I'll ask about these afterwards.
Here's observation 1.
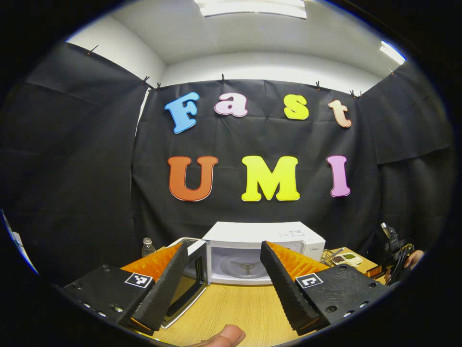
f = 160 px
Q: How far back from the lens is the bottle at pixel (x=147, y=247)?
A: 395 mm
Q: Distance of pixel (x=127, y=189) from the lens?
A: 749 mm
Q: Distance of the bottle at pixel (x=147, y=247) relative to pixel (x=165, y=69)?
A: 1737 mm
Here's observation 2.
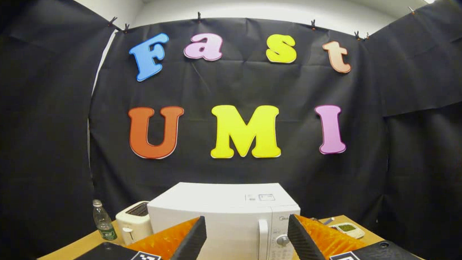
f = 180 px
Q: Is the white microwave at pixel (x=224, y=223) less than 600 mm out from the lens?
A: yes
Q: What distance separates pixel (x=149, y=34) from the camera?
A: 909 mm
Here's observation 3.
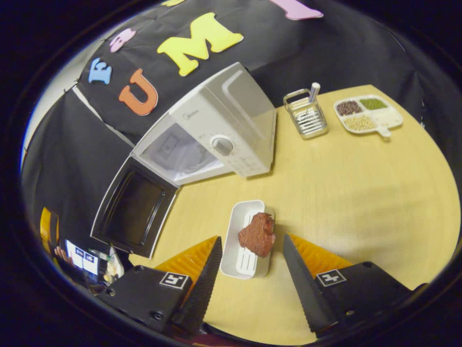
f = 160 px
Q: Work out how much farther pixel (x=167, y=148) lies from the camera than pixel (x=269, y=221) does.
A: 415 mm
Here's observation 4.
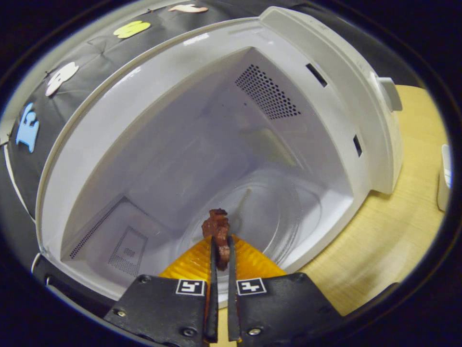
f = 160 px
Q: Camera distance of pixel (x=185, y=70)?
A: 63 mm
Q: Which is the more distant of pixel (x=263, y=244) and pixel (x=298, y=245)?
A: pixel (x=263, y=244)
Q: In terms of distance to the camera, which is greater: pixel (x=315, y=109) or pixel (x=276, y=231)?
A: pixel (x=276, y=231)
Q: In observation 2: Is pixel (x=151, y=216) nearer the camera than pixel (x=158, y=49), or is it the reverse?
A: pixel (x=151, y=216)
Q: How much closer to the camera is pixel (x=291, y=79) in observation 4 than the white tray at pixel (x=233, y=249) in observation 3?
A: 178 mm
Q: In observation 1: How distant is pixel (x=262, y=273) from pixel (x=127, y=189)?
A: 845 mm
